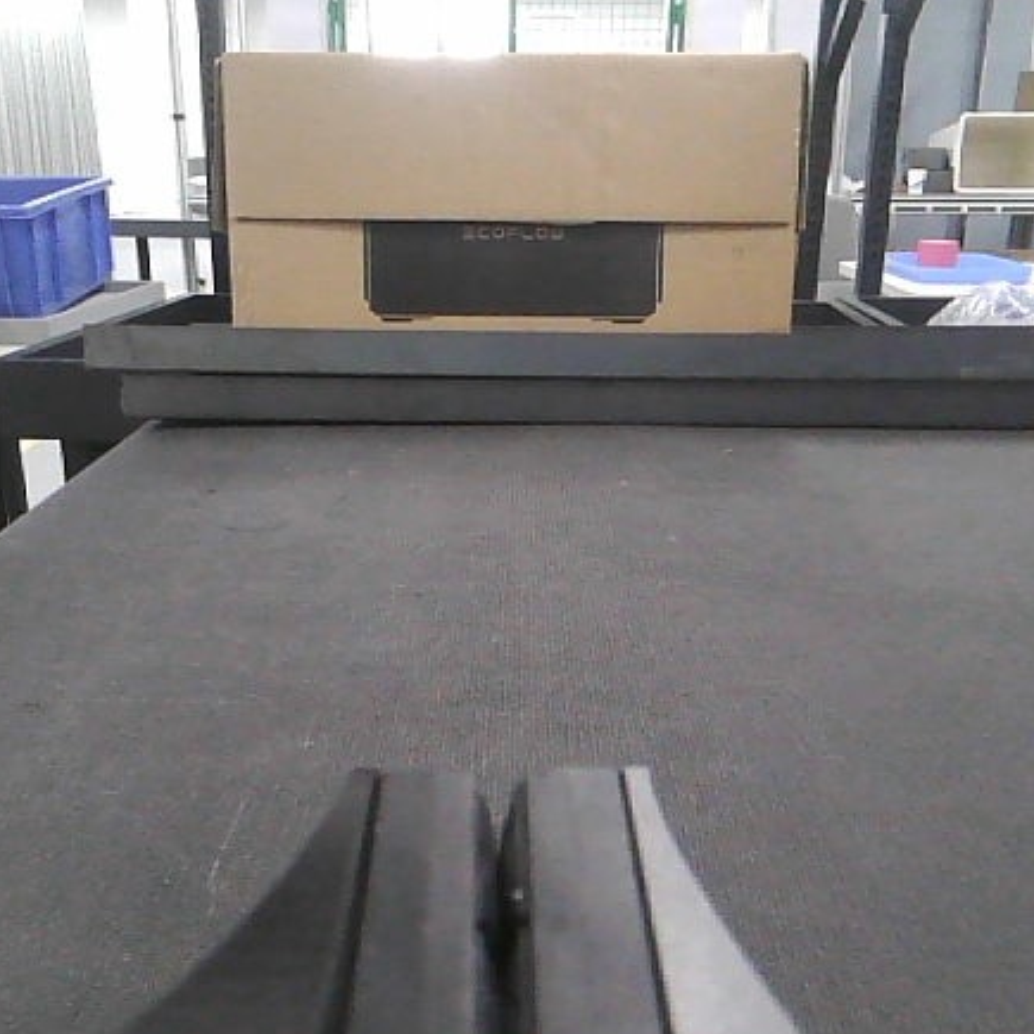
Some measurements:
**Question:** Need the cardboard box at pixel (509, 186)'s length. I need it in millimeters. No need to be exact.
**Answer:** around 467 millimeters

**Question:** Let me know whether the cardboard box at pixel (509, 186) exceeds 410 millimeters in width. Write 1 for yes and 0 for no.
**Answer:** 0

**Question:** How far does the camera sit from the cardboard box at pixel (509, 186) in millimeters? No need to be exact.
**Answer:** around 960 millimeters

